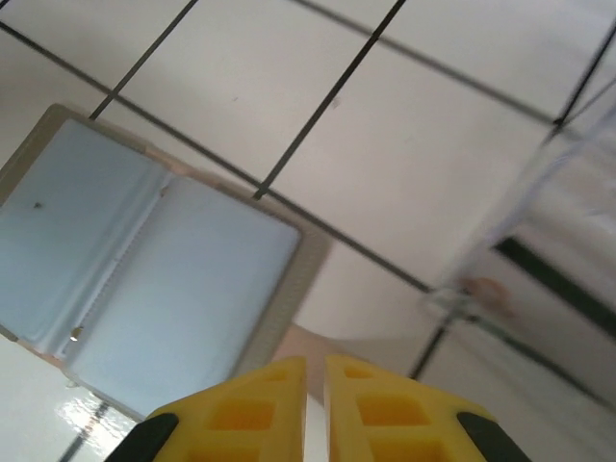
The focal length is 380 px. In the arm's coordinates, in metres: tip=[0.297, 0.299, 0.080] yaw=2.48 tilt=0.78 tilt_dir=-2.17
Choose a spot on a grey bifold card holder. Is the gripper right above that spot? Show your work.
Grey bifold card holder: at (159, 281)
Where the gripper would land: (325, 369)
Gap right in the image: about -0.069 m
Gap up in the image: about 0.036 m
Image right, in the arm's axes = (cos(yaw), sin(yaw)) = (cos(2.48), sin(2.48)) = (-0.789, 0.614)
Image up, in the arm's axes = (-sin(yaw), cos(yaw)) = (-0.614, -0.789)
Move = gap right * image right + gap up * image up = -0.069 * (-0.789, 0.614) + 0.036 * (-0.614, -0.789) = (0.032, -0.071) m
New position = tip + move = (0.297, 0.299) + (0.032, -0.071) = (0.329, 0.228) m
Length of the move = sqrt(0.032^2 + (-0.071)^2) = 0.078 m
Lined up (within 0.02 m)? 0.078 >= 0.02, so no
